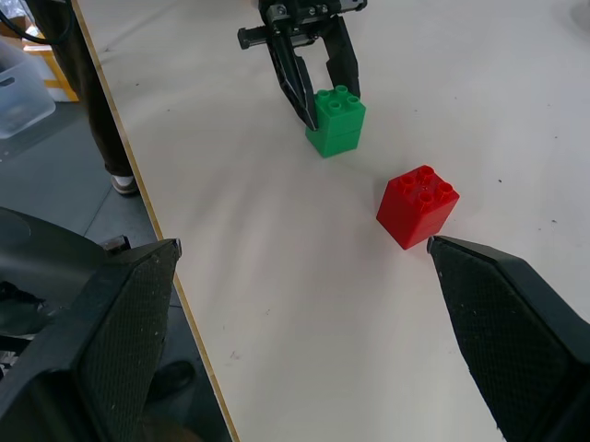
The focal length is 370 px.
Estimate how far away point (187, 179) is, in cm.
27.2
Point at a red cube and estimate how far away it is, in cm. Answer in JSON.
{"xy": [418, 202], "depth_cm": 20.5}
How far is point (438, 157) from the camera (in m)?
0.279
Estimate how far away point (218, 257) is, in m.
0.231
